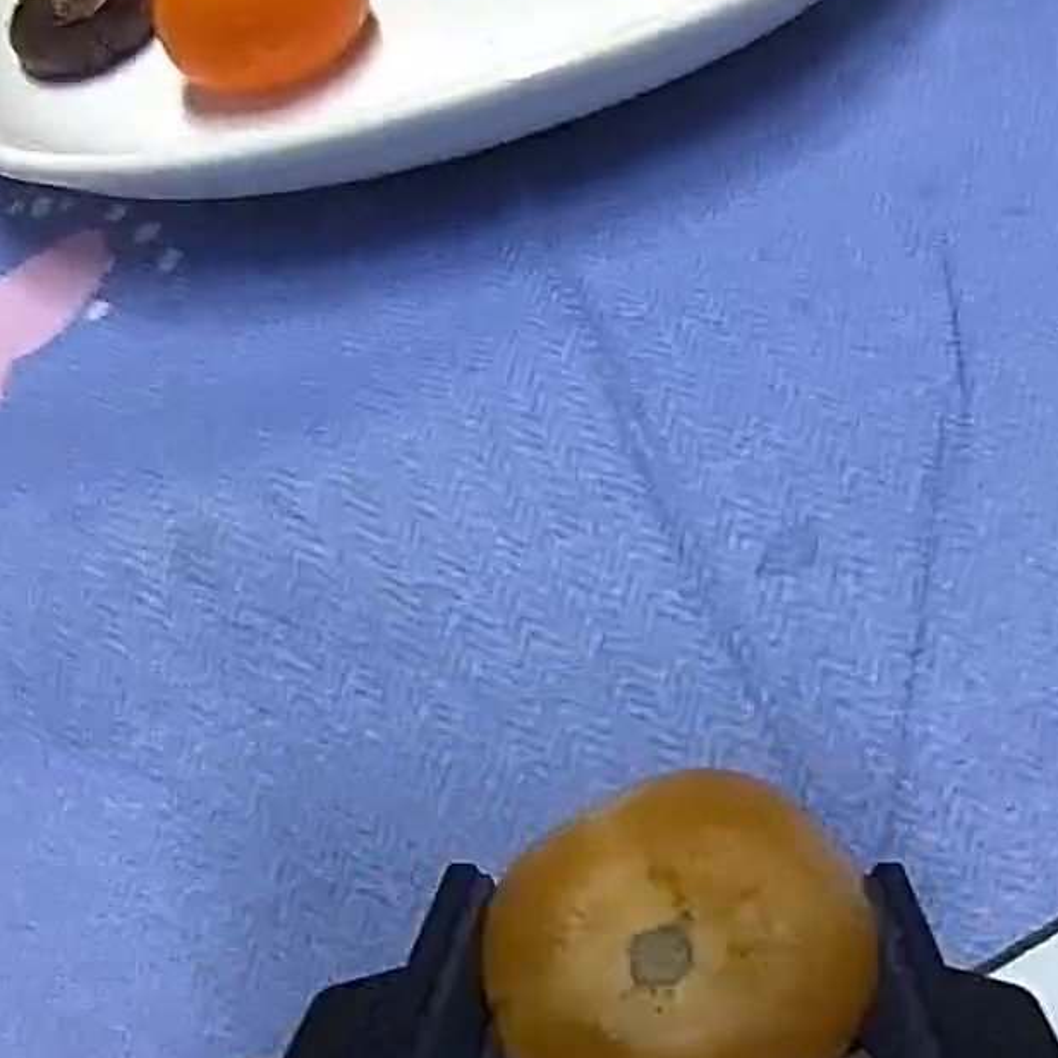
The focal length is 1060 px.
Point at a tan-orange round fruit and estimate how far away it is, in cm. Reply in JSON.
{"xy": [681, 950], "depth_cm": 10.2}
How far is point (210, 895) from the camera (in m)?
0.14
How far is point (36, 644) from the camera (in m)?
0.15
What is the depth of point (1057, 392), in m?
0.15
